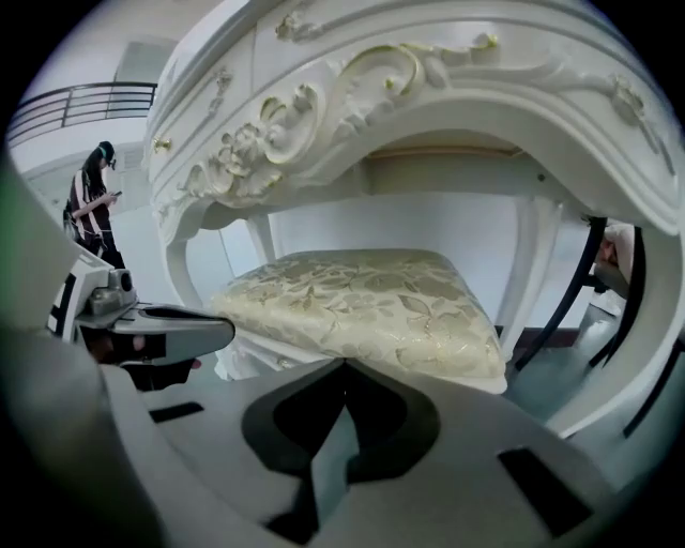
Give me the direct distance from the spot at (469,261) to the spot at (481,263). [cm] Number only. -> 4.1
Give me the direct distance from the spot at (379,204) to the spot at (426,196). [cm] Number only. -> 14.2
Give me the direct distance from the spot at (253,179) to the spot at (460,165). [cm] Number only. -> 47.0
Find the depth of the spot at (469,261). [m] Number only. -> 0.428
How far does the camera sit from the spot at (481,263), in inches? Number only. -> 16.3
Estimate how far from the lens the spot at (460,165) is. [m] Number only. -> 0.307
